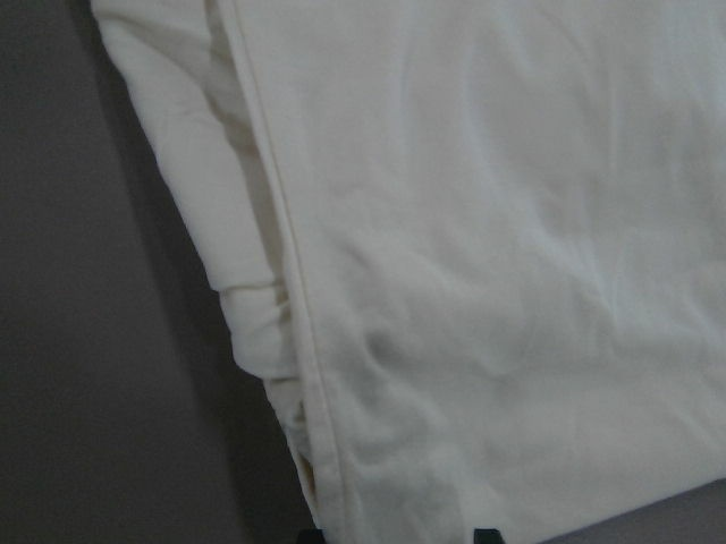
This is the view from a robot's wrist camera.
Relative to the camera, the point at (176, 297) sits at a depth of 156 mm.
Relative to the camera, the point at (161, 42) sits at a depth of 145 mm.
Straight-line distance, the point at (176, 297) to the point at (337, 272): 50 mm.
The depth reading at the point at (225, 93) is 147 mm.
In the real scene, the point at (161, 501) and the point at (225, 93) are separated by 120 mm, point to point.
